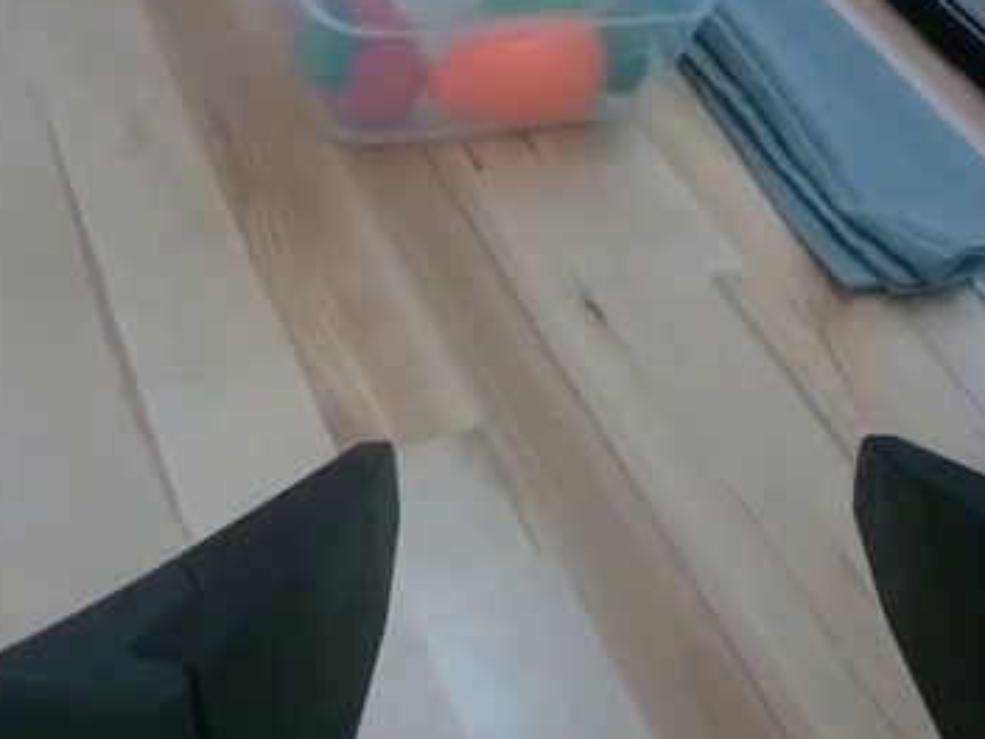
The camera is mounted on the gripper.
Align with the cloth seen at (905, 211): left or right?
right

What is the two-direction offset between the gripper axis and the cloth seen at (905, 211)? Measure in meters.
0.140 right, 0.036 down

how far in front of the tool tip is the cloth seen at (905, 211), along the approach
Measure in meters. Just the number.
0.275

